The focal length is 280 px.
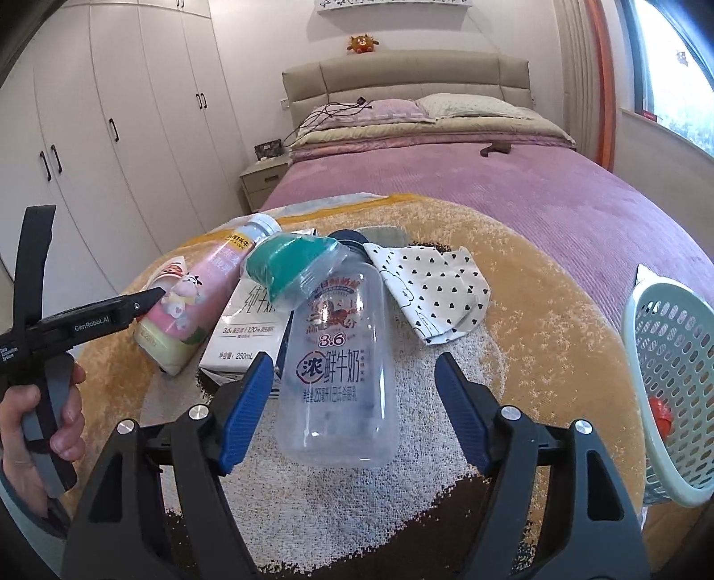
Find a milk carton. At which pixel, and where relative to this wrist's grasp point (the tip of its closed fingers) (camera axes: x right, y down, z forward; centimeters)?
(250, 329), offset (-6.4, -1.3, 2.4)

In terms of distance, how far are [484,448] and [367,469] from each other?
80 millimetres

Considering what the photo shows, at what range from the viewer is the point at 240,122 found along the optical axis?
1863mm

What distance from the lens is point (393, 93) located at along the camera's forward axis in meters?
1.544

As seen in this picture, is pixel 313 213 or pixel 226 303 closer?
pixel 226 303

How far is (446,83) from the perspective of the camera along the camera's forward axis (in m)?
1.485

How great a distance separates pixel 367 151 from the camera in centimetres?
125.8

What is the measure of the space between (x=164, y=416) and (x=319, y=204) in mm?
304

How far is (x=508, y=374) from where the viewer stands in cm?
13.9

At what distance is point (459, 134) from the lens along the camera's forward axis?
1225mm

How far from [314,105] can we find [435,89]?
0.872 m

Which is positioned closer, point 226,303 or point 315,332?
point 315,332

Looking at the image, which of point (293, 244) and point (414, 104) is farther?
point (414, 104)

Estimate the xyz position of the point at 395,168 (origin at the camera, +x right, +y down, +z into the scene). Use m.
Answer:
(0.149, -0.472, 0.995)

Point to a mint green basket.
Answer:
(669, 383)

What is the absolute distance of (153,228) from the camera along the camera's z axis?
1.061m

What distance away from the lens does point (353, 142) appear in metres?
1.275

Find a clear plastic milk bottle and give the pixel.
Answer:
[342,370]

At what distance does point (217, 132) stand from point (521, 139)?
2.019 meters

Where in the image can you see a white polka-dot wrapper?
(437, 290)

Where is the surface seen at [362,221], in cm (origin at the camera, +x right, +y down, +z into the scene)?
(0.6, -7.1, 28.1)

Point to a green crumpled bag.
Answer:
(285, 258)
